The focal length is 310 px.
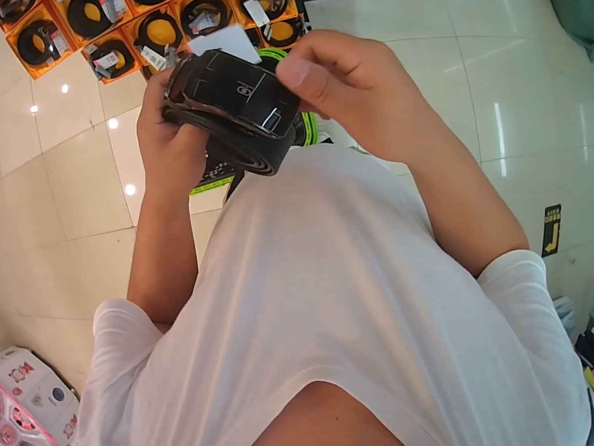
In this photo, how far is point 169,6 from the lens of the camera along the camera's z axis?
0.58m

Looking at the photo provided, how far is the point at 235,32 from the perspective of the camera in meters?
0.25

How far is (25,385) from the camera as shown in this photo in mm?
1610

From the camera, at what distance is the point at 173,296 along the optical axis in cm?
32.7

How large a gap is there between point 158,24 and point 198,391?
2.765ft

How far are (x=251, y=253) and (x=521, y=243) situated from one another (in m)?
0.27

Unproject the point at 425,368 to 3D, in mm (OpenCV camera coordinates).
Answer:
(80, 87, 160)

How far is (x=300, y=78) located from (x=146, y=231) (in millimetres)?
221

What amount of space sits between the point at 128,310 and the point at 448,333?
0.29 m

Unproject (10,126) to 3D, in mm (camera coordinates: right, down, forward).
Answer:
(-1990, -692, 1356)

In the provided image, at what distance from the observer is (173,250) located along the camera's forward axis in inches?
12.01

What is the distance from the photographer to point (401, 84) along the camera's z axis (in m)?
0.17

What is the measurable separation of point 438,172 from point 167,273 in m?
0.28

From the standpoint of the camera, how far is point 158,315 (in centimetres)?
32.3

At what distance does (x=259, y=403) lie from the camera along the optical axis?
162 millimetres

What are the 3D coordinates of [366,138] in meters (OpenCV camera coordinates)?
(0.044, -0.052, 0.182)

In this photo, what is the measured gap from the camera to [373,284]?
0.21 m
